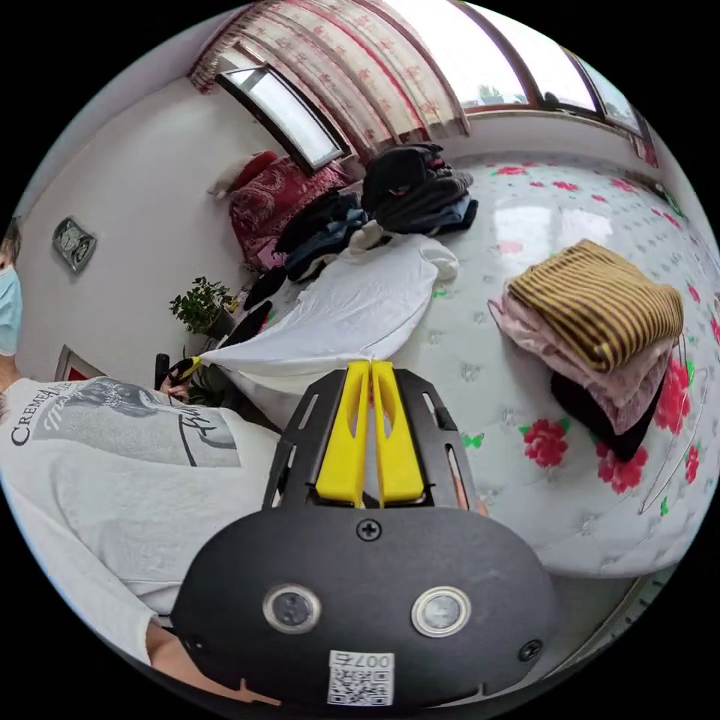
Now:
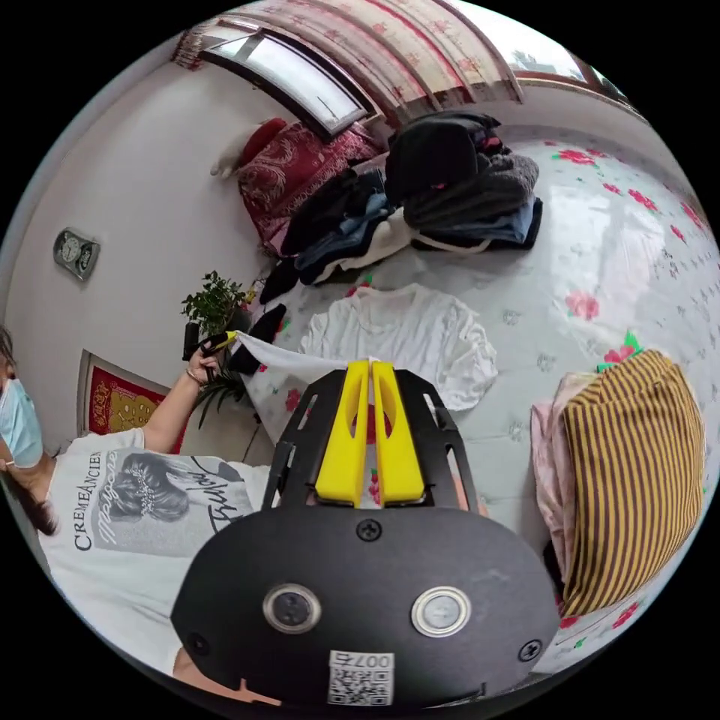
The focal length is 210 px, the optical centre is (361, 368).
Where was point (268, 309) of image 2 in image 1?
[253, 310]
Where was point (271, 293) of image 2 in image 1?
[255, 300]
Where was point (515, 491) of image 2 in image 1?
[498, 360]
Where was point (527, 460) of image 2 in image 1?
[497, 337]
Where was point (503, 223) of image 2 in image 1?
[446, 211]
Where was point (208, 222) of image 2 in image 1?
[199, 237]
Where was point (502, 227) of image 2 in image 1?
[446, 214]
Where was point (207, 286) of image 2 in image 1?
[195, 289]
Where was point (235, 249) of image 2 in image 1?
[221, 264]
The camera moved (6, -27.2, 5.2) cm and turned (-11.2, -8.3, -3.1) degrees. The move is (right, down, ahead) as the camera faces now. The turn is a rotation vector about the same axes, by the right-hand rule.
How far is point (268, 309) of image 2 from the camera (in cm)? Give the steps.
Same point in image 1: (253, 310)
Lens distortion: too large to triangulate
Estimated depth ≈ 113.2 cm
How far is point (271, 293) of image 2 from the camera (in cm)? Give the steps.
Same point in image 1: (255, 300)
Lens distortion: too large to triangulate
Estimated depth ≈ 115.2 cm
